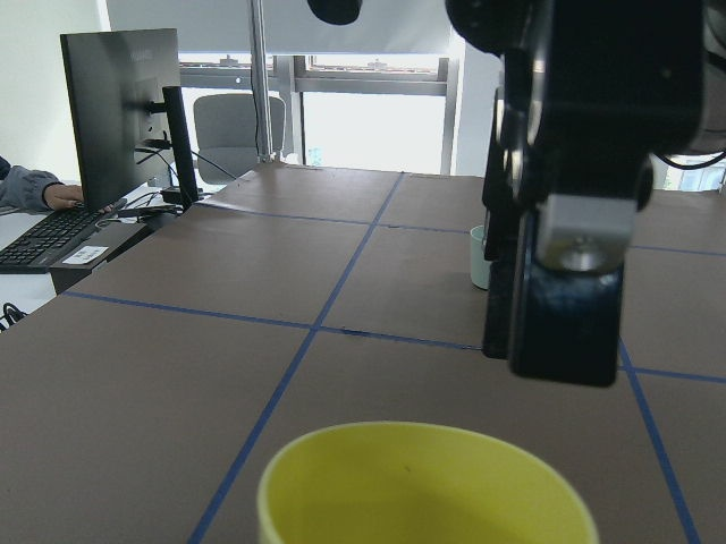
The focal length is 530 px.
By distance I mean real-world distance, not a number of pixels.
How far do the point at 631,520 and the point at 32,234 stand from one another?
4.227 ft

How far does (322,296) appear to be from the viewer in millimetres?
791

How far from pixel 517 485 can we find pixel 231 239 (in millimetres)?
896

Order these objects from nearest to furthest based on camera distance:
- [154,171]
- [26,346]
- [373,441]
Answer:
[373,441] < [26,346] < [154,171]

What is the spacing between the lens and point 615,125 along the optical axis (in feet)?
0.304

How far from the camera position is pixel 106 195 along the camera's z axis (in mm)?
1018

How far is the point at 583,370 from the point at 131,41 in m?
1.168

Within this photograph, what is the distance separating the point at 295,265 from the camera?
0.884 metres

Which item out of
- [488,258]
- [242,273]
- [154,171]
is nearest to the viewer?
[488,258]

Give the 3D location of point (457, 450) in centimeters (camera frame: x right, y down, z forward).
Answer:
(2.6, 4.8, 14.4)

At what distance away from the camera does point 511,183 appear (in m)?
0.151

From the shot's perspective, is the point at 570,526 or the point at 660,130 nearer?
the point at 660,130

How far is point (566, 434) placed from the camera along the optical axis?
544mm

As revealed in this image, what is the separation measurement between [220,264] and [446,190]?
23.86 inches

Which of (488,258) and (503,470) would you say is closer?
(503,470)

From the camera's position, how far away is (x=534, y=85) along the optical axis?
0.353 feet

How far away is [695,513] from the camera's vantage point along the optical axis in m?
0.459

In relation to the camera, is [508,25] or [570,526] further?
[508,25]

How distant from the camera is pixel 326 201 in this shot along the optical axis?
3.870 ft

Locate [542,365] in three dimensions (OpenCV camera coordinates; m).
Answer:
(0.039, 0.020, 0.115)

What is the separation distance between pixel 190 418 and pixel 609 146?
1.773 feet

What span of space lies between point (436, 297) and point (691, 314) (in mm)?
370

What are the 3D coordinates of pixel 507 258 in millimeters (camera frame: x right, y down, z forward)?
(58, -6, 210)
